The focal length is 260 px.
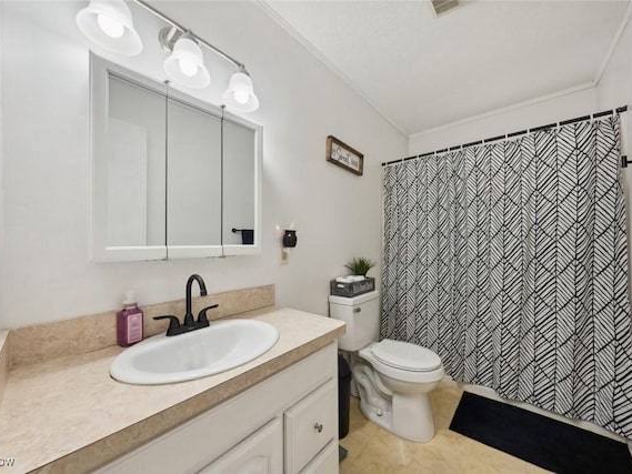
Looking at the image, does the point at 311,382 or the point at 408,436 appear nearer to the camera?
the point at 311,382

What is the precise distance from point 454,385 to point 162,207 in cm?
237

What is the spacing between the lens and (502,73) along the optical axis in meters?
1.95

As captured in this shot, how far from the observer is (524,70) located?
6.30 feet

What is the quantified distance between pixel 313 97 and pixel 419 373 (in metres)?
1.78

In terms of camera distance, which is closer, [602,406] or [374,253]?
[602,406]

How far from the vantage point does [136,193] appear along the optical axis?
0.88m

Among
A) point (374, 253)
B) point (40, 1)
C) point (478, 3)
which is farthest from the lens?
point (374, 253)

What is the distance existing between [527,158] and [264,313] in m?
1.93

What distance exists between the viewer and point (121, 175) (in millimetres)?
848

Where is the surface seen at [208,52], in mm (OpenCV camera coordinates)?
(-468, -794, 1109)

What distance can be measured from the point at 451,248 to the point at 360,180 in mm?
887

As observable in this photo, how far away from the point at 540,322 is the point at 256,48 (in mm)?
2331

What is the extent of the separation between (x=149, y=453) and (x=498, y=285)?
208 cm

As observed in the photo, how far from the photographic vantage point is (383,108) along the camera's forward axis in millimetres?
2375

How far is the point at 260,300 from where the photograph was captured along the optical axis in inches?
51.5

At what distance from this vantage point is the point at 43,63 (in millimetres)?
723

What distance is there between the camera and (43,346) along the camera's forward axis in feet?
2.34

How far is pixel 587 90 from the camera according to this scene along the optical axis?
2124mm

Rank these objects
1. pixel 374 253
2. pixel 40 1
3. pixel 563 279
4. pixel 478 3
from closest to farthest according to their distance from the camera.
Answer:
pixel 40 1
pixel 478 3
pixel 563 279
pixel 374 253

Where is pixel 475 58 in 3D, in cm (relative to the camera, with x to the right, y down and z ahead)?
(105, -118, 177)

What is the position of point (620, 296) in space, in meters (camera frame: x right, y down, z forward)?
(1.65, 0.33, 1.48)

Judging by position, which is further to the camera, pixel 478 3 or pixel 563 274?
pixel 563 274
